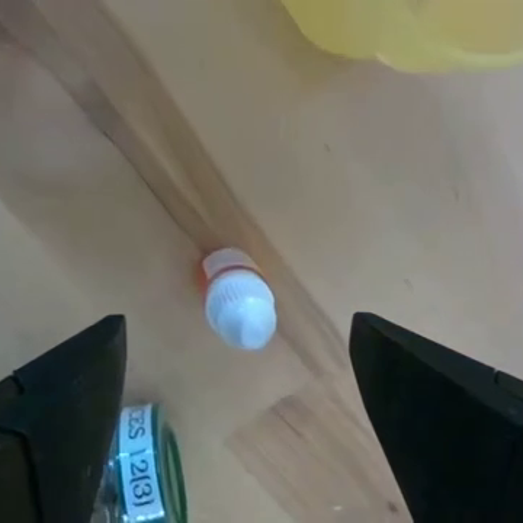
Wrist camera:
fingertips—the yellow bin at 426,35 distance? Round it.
The fingertips are 7 cm from the yellow bin at 426,35.

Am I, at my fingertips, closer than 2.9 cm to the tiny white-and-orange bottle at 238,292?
Yes.

